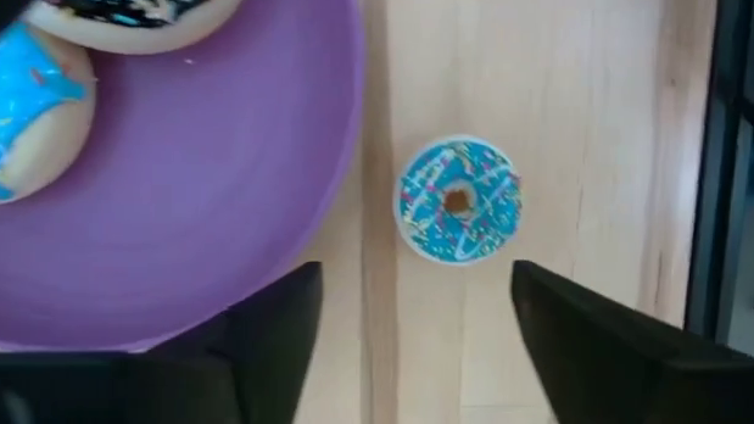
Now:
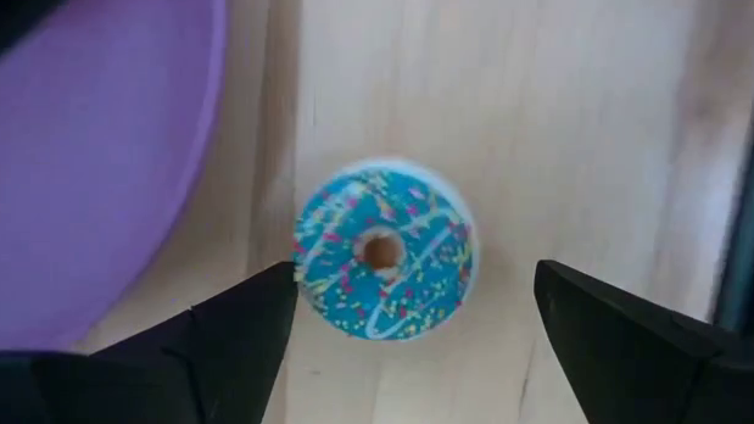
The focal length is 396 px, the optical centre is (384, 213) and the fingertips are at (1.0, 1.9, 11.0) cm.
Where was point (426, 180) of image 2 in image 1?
[492, 147]
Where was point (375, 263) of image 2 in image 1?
[452, 210]
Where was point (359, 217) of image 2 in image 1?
[450, 173]
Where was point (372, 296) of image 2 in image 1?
[457, 229]
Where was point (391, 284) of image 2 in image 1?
[469, 219]
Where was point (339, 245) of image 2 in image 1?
[435, 194]
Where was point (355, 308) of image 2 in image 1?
[448, 237]
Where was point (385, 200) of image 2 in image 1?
[468, 160]
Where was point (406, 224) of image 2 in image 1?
[481, 176]
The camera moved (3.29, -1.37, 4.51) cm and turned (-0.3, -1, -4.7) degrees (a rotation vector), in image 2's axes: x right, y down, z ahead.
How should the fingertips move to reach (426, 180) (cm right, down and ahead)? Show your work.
In image 1: (492, 147)
Lens distortion: small
Without the rotation = (492, 147) rotated by (0.3, 1, 4.7) degrees = (505, 154)
Parallax in x = 505 - 426 = 79 px
Pixels from centre = 505 - 384 = 121 px
Depth = (focal length * move right - pixels from centre * move ahead) / parallax = (396 * 3.29 - 121 * 4.51) / 79 = (1302.84 - 545.71) / 79 = 757.13 / 79 = 9.6 cm
Right of the camera = (x - centre x) * depth / focal length = (426 - 384) * 9.6 / 396 = 1.0 cm
Down from the camera = (y - centre y) * depth / focal length = (180 - 213) * 9.6 / 396 = -0.8 cm
Offset = (right, down, depth) - fingertips = (1.0, -0.8, 9.6) - (1.0, 1.9, 11.0) = (0.0, -2.7, -1.4) cm
Would the fingertips close on that exact spot? no
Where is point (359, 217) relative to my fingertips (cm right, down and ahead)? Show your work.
In image 1: (450, 173)
Lens distortion: small
Without the rotation = (450, 173) rotated by (0.3, 1, 4.7) degrees = (460, 177)
Parallax in x = 460 - 359 = 101 px
Pixels from centre = 460 - 384 = 76 px
Depth = (focal length * move right - pixels from centre * move ahead) / parallax = (396 * 3.29 - 76 * 4.51) / 101 = (1302.84 - 342.76) / 101 = 960.08 / 101 = 9.5 cm
Right of the camera = (x - centre x) * depth / focal length = (359 - 384) * 9.5 / 396 = -0.6 cm
Down from the camera = (y - centre y) * depth / focal length = (217 - 213) * 9.5 / 396 = 0.1 cm
Offset = (right, down, depth) - fingertips = (-0.6, 0.1, 9.5) - (1.0, 1.9, 11.0) = (-1.6, -1.8, -1.5) cm
Would the fingertips close on that exact spot? no
